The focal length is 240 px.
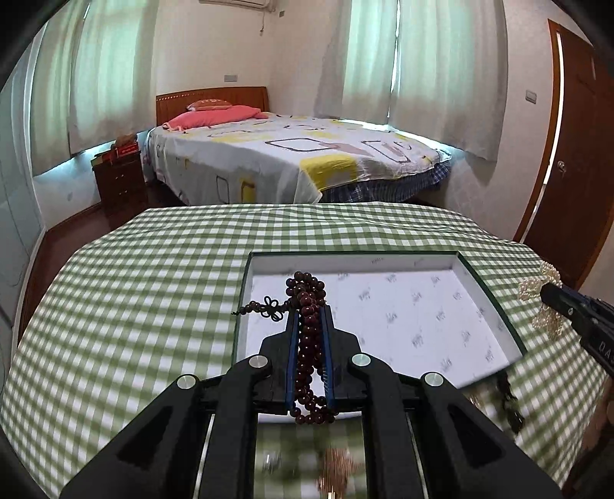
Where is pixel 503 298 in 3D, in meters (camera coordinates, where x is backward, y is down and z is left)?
(-0.302, 0.073, -0.336)

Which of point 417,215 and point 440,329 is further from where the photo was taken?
point 417,215

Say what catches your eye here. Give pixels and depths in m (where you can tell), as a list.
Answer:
- pearl necklace (537, 288)
- open tray (481, 291): 0.281 m
- dark red bead bracelet (310, 341)
- green-and-white checked tablecloth (134, 307): 0.249 m

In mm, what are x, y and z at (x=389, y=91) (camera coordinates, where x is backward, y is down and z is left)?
(-1472, -1325, -636)

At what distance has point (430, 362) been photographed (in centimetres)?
21.9

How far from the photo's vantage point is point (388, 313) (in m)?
0.278

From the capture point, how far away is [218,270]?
12.81 inches

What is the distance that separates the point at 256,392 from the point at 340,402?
0.086 feet

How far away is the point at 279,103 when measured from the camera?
2342 millimetres

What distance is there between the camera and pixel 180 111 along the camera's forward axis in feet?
5.738

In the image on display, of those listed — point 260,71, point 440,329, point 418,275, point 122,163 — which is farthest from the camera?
point 260,71

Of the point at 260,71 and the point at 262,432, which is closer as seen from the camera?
the point at 262,432

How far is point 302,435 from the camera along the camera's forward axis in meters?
0.161

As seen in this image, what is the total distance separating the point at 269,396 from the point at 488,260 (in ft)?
1.680

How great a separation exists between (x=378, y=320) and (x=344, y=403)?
22.1 centimetres

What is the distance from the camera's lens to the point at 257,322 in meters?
0.257

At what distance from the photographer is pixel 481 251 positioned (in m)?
0.416

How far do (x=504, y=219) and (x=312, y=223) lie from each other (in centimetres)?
170.9
